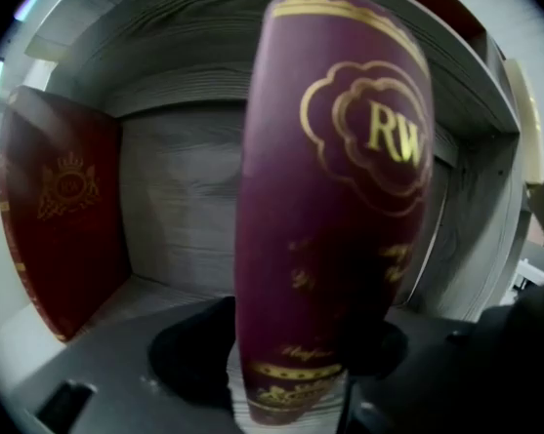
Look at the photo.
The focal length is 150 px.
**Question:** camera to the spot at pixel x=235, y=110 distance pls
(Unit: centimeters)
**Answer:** around 15.9 cm

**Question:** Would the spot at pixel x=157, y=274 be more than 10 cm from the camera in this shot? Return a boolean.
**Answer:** true

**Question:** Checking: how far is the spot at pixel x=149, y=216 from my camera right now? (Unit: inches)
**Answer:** around 7.6 in

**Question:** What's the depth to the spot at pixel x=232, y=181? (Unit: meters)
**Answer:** around 0.177 m

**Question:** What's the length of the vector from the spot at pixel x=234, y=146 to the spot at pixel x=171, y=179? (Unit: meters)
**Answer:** around 0.097 m

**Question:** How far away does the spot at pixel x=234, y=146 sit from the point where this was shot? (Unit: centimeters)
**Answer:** around 16.8 cm

